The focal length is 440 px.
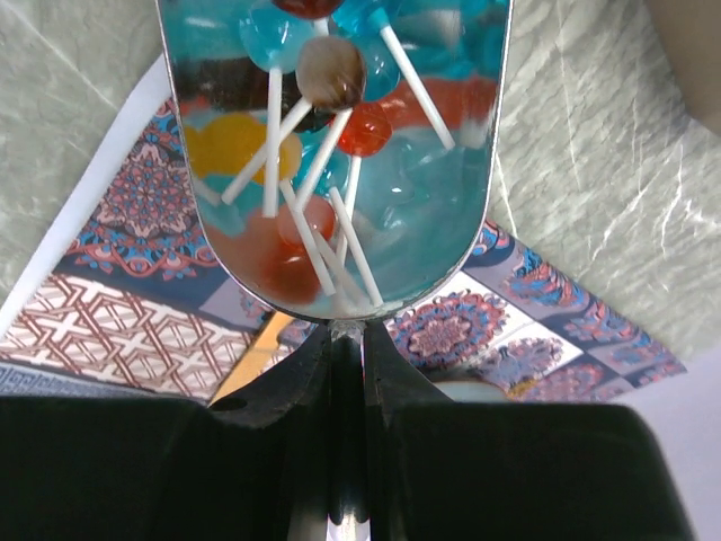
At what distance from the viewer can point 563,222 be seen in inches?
11.01

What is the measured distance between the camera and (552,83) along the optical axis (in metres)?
0.203

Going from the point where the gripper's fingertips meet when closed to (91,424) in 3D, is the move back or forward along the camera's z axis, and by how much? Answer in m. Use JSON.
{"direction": "back", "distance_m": 0.116}

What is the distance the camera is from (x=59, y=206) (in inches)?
7.45

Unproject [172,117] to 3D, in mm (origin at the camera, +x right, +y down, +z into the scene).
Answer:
(-77, -59, 172)

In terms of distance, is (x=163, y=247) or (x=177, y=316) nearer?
(x=163, y=247)

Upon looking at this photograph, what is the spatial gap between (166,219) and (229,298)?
6.5 centimetres

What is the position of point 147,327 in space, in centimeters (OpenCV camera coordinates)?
(-13.0, 3.4, 25.8)

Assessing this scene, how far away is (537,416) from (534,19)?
0.192 m

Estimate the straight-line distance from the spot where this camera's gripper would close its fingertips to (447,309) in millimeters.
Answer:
180

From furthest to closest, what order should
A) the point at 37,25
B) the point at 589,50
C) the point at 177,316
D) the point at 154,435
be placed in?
1. the point at 177,316
2. the point at 589,50
3. the point at 37,25
4. the point at 154,435

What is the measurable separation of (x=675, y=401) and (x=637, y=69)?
1.633ft

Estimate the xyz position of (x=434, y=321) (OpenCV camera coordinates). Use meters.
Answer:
(0.048, 0.039, 0.325)

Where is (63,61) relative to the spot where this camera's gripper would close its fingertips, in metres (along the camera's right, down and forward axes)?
(-0.100, -0.089, 0.001)

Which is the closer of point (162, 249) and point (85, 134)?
point (85, 134)

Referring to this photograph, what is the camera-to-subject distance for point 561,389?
1.631ft

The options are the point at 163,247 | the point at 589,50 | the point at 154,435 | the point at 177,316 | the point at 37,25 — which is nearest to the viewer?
the point at 154,435

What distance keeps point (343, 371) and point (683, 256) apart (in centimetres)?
35.0

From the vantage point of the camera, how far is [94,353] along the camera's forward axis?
0.264 meters

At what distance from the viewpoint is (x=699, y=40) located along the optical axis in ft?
0.631

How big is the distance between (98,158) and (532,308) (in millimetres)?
292

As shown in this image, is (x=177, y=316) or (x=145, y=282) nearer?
(x=145, y=282)

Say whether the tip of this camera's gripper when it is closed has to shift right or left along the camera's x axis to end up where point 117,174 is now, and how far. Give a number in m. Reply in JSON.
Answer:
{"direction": "left", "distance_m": 0.100}

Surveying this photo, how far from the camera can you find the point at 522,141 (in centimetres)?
22.3

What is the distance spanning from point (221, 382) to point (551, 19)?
29.3 cm

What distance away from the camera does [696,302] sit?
0.414 metres

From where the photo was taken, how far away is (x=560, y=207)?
26.8cm
